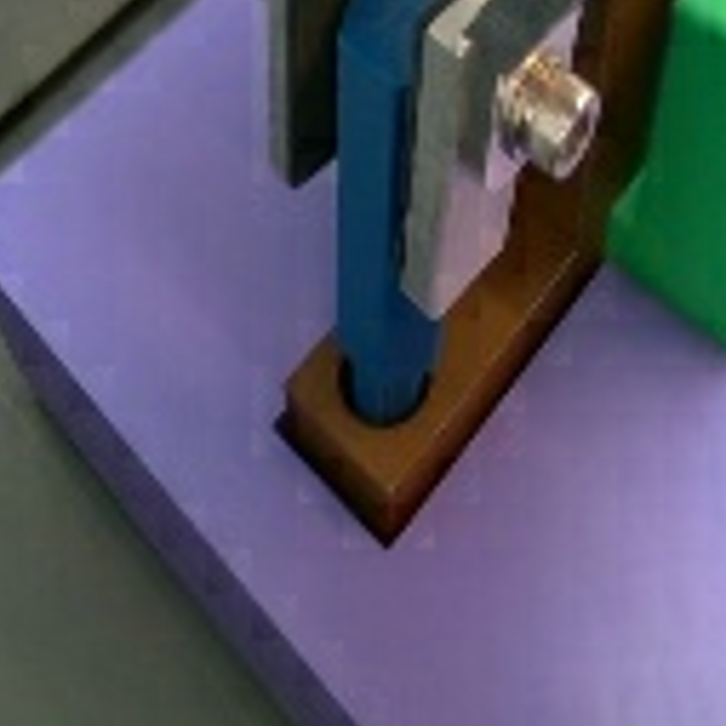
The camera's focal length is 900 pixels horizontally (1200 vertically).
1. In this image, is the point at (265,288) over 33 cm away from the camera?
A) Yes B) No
B
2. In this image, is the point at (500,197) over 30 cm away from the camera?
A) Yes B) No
B
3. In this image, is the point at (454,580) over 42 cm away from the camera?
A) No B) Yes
A
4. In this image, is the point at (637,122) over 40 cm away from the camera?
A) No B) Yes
A
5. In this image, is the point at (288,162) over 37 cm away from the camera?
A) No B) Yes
A
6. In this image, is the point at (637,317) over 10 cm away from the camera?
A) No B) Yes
B
